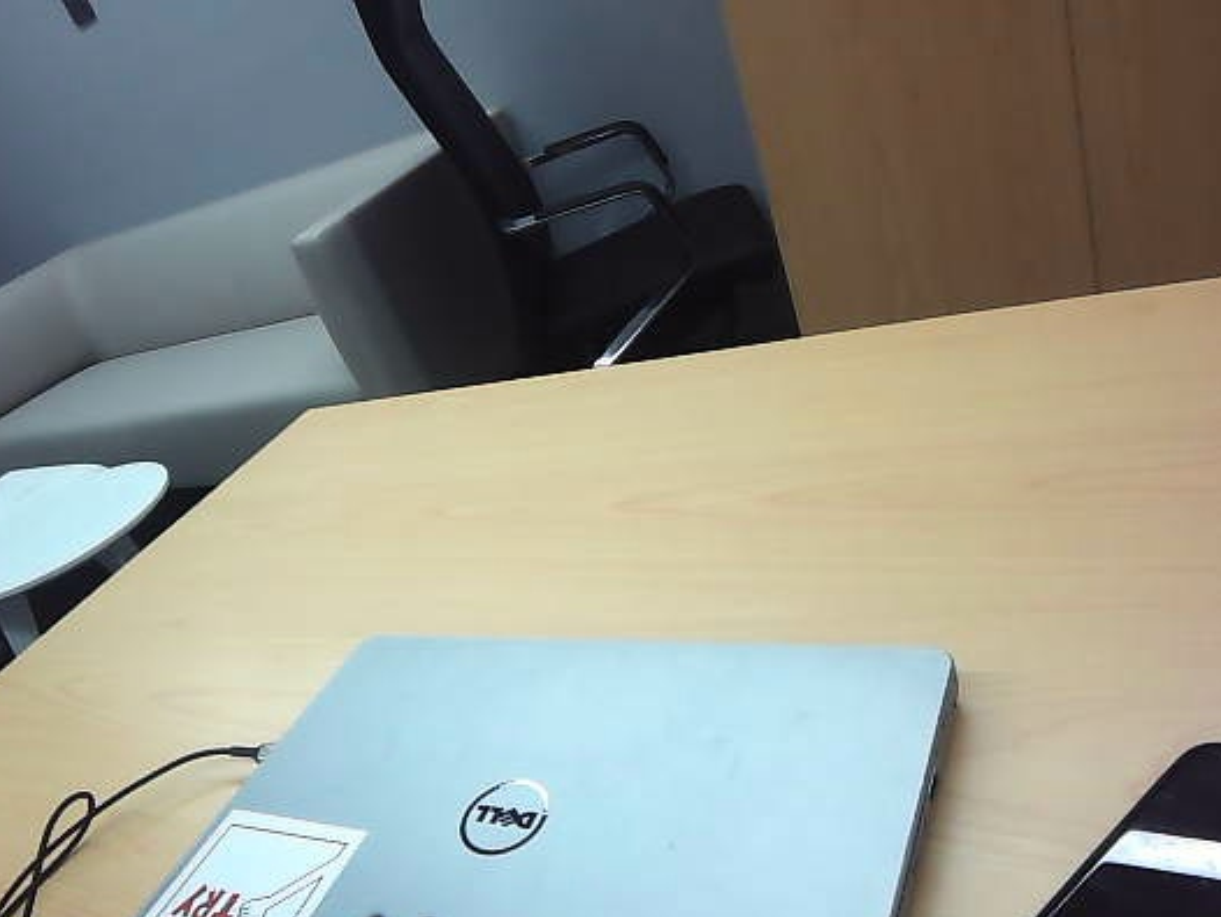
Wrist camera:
(1) Determine the physical width of the Dell logo at (x=504, y=818). A rough figure will do.
Solution: 4 cm.
(2) Give me the range from the camera to the laptop. A rough figure will do.
Solution: 41 cm.
(3) If I'm looking through this camera, how far away is the Dell logo at (x=504, y=818)? A rough figure will do.
Solution: 44 cm.
